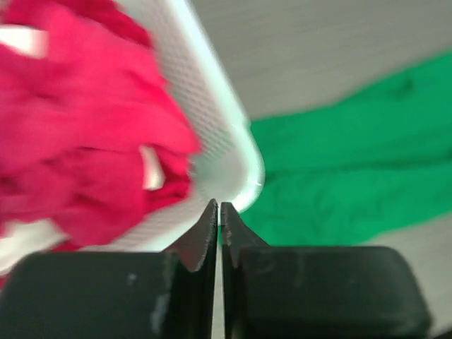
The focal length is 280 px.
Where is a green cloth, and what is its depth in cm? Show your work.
Pixel: (358, 167)
Endpoints: (335, 103), (381, 231)
Span in pixels = √((381 − 335)² + (231 − 103)²) = 136 px
Physical span ≈ 17.1 cm
Depth = focal length × physical span / span in pixels = 280 × 17.1 / 136 = 35.2 cm
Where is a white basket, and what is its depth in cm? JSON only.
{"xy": [228, 173], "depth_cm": 26.2}
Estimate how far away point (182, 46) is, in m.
0.242
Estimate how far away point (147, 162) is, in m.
0.259
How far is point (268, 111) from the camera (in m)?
0.341
